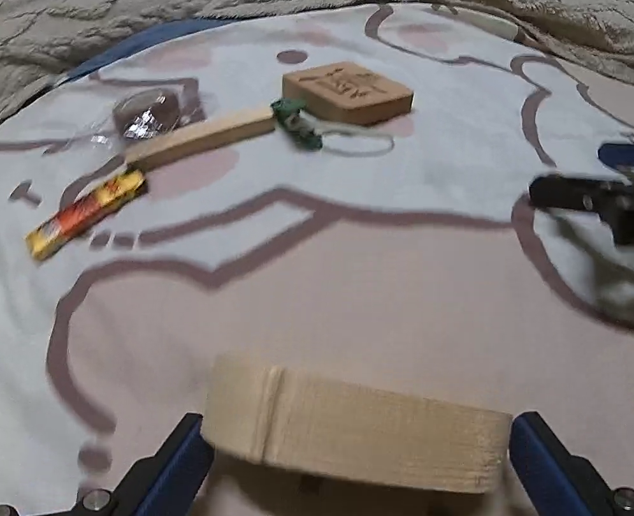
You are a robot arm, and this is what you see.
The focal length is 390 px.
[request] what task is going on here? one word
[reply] Grasping
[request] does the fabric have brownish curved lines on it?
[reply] Yes, it does.
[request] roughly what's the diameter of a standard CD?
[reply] About 12 cm
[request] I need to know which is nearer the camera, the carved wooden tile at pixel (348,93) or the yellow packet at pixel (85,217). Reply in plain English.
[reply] Comparing the carved wooden tile at pixel (348,93) with the yellow packet at pixel (85,217), the nearer to the camera is the yellow packet.
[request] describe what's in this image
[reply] A gripper with blue pads holds a pale wooden piece over a patterned white and pink cloth, with a few small items such as a wooden stick and a wrapped packet lying further back.
